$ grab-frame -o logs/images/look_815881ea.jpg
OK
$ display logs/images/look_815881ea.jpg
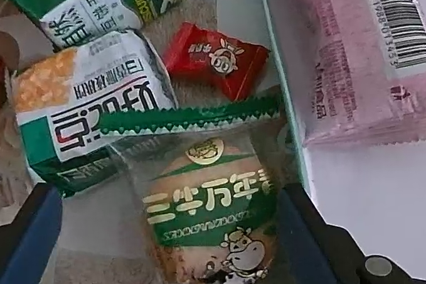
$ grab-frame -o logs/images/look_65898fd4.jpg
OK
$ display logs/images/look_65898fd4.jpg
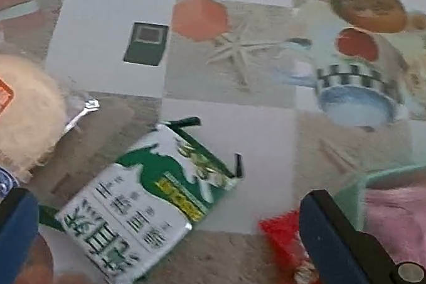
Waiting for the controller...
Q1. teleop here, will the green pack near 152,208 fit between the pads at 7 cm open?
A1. yes

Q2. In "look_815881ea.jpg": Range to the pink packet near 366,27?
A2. It's about 11.9 cm away.

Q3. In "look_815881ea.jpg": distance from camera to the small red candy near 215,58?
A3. Approximately 15.4 cm.

